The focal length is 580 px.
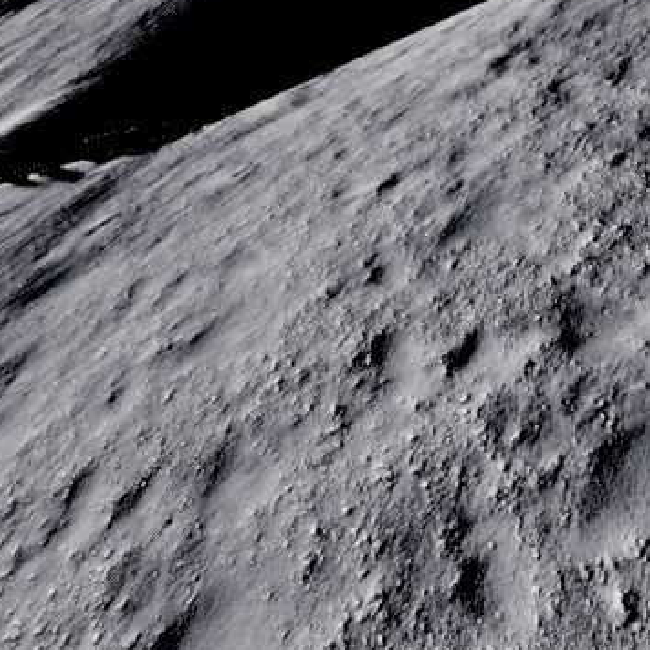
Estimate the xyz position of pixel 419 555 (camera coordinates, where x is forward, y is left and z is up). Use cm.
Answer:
(514, -80, -186)

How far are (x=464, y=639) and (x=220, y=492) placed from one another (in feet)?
9.86

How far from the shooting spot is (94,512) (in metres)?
7.36

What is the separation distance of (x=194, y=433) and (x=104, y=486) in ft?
3.99

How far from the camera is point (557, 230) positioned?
22.5 feet

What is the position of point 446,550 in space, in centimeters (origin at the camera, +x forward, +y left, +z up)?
(505, -101, -179)

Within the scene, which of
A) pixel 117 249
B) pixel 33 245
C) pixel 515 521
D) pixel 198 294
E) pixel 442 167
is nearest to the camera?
pixel 515 521

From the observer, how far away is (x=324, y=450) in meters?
6.35

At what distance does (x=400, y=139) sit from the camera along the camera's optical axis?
1033 centimetres

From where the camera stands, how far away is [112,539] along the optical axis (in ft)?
22.7

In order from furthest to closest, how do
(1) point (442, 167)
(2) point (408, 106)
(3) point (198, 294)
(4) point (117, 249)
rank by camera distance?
(4) point (117, 249) > (2) point (408, 106) > (3) point (198, 294) > (1) point (442, 167)

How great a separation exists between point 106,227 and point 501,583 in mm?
11873

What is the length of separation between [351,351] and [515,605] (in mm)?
3297

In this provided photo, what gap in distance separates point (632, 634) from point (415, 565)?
1643 mm

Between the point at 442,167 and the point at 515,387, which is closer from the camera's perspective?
the point at 515,387

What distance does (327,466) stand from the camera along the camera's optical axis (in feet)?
20.3

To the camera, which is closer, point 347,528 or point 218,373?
point 347,528

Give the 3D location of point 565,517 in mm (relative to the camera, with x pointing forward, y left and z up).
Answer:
(4754, -1905, -1474)

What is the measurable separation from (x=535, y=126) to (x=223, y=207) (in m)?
6.20

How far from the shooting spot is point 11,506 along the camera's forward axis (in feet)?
26.7

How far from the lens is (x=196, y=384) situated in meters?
8.11

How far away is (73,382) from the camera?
9570mm

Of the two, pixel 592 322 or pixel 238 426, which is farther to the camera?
pixel 238 426
